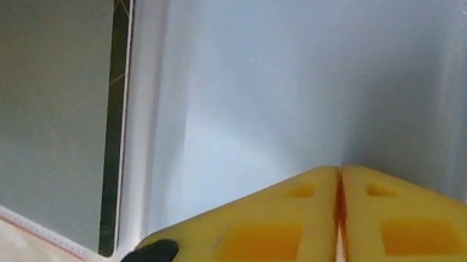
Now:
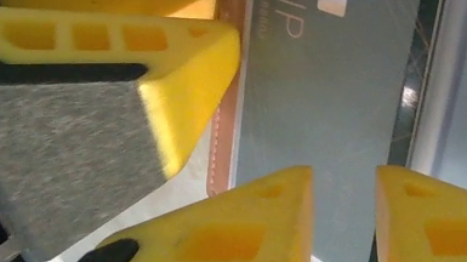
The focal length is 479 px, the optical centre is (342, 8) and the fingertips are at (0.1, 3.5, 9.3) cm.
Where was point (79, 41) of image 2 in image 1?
out of view
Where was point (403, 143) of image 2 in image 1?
[118, 85]
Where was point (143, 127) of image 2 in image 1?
out of view
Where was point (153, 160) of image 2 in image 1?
out of view
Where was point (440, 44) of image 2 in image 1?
out of view
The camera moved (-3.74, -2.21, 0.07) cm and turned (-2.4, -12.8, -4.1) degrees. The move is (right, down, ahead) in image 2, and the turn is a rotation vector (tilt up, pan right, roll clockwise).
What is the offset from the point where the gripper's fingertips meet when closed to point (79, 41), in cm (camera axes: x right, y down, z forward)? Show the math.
Same point in image 1: out of view, so can't triangulate
Depth by eye ≈ 10.8 cm
Right of the camera = (x - centre x) × depth / focal length = (79 - 342) × 10.8 / 479 = -5.9 cm
Down from the camera = (y - centre y) × depth / focal length = (41 - 8) × 10.8 / 479 = 0.7 cm
Offset = (right, down, depth) - fingertips = (-5.9, 0.7, 10.8) - (0.1, 3.5, 9.3) = (-6.0, -2.8, 1.5) cm
Between the fingers? no
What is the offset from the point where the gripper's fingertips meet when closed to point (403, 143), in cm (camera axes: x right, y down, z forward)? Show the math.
Same point in image 1: (118, 85)
Lens distortion: small
Without the rotation = (118, 85) rotated by (2.4, 12.8, 4.1) degrees = (235, 48)
Disparity in x = 235 - 403 = -168 px
Pixels from centre = 235 - 342 = -107 px
Depth = (focal length × move right - pixels from centre × move ahead) / disparity = (479 × (-3.74) - (-107) × 0.07) / (-168) = (-1791.46 - (-7.49)) / (-168) = -1783.97 / (-168) = 10.6 cm
Right of the camera = (x - centre x) × depth / focal length = (403 - 342) × 10.6 / 479 = 1.3 cm
Down from the camera = (y - centre y) × depth / focal length = (143 - 8) × 10.6 / 479 = 3.0 cm
Offset = (right, down, depth) - fingertips = (1.3, 3.0, 10.6) - (0.1, 3.5, 9.3) = (1.2, -0.5, 1.3) cm
Between the fingers? maybe
